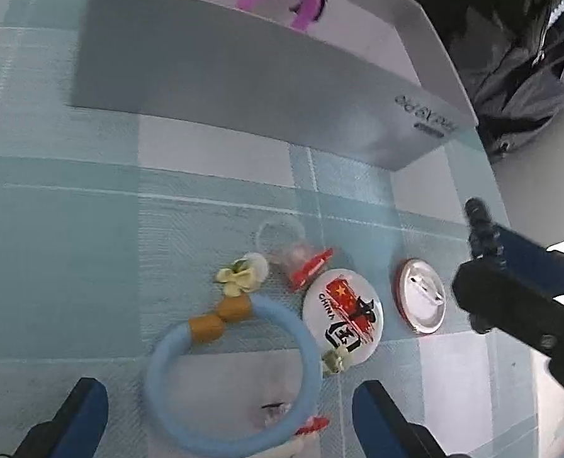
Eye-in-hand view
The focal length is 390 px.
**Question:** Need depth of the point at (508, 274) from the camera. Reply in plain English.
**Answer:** Along the camera's viewing axis, the point at (508, 274) is 4.3 in out.

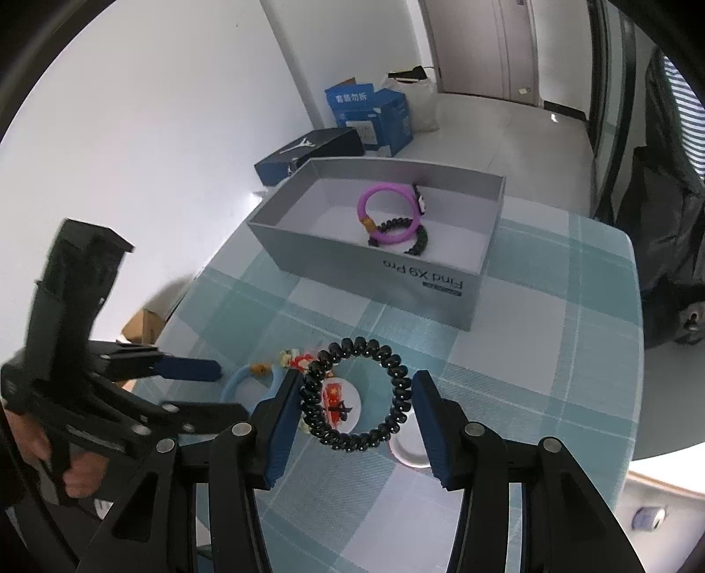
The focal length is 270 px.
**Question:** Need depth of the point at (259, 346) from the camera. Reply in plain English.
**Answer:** Along the camera's viewing axis, the point at (259, 346) is 8.3 in out.

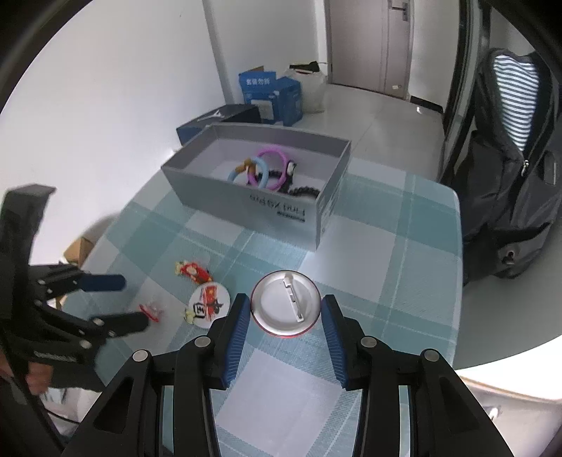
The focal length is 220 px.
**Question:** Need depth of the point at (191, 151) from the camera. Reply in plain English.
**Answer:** Along the camera's viewing axis, the point at (191, 151) is 9.0 in out.

